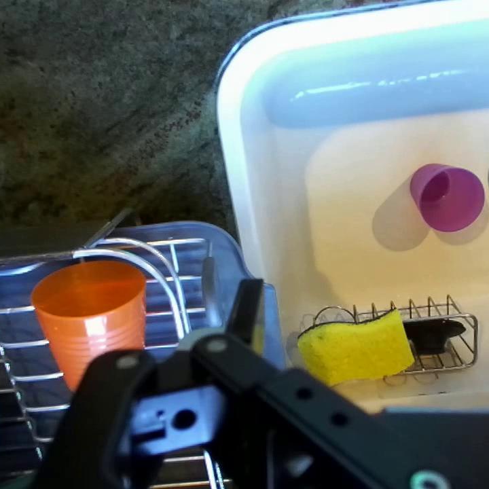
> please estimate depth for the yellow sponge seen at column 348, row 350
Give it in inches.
21.9
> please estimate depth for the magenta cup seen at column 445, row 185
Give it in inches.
26.0
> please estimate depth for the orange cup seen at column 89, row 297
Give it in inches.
13.8
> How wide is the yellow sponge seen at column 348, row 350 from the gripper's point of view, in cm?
6.6
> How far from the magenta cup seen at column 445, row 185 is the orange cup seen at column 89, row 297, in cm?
47.3
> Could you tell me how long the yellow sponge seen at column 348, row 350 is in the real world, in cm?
11.8
